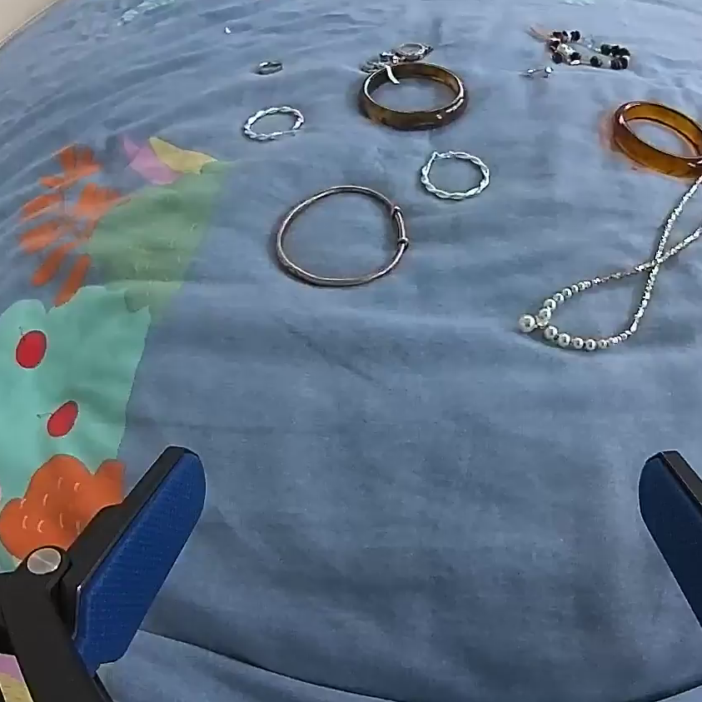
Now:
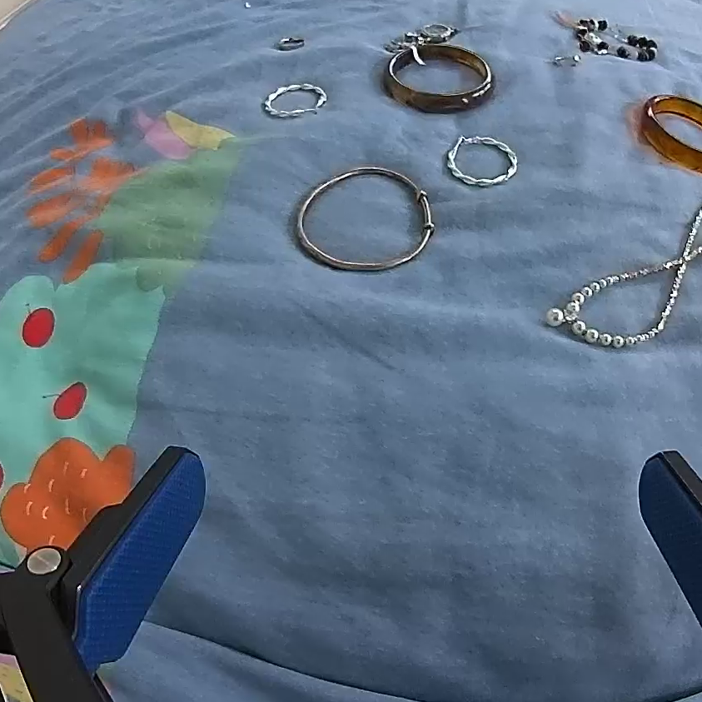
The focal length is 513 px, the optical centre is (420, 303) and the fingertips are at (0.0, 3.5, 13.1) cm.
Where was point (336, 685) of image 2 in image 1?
[325, 689]
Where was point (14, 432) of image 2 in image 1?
[10, 450]
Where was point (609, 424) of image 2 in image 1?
[583, 426]
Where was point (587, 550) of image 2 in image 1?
[567, 550]
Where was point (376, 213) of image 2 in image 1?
[353, 230]
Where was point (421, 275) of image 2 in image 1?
[398, 288]
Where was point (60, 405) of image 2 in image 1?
[53, 423]
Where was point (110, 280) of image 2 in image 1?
[99, 302]
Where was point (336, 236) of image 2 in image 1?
[315, 254]
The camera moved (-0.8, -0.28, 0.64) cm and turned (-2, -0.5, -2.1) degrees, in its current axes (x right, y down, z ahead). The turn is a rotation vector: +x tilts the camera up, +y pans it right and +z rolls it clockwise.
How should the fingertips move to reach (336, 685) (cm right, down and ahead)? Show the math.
Same point in image 1: (325, 689)
Lens distortion: large, but it mostly cancels out here
Without the rotation = (325, 689) rotated by (2, 0.5, 2.1) degrees = (319, 658)
Shift in y = 658 - 685 = -27 px
Pixels from centre = 658 - 303 = 355 px
Depth = (focal length * move down - pixels from centre * move ahead) / shift = (513 * (-0.28) - 355 * 0.64) / (-27) = (-143.64 - 227.2) / (-27) = -370.84 / (-27) = 13.7 cm
Right of the camera ~ -2.9 cm
Down from the camera ~ 13.0 cm
Offset = (right, down, depth) - fingertips = (-2.9, 13.0, 13.7) - (0.0, 3.5, 13.1) = (-2.9, 9.5, 0.6) cm
Between the fingers? no
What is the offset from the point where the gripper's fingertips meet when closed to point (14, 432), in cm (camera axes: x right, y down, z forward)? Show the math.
Same point in image 1: (10, 450)
Lens distortion: too large to triangulate
Estimated depth ~ 17.7 cm
Right of the camera ~ -18.8 cm
Down from the camera ~ 6.0 cm
Offset = (right, down, depth) - fingertips = (-18.8, 6.0, 17.7) - (0.0, 3.5, 13.1) = (-18.8, 2.5, 4.6) cm
Between the fingers? no
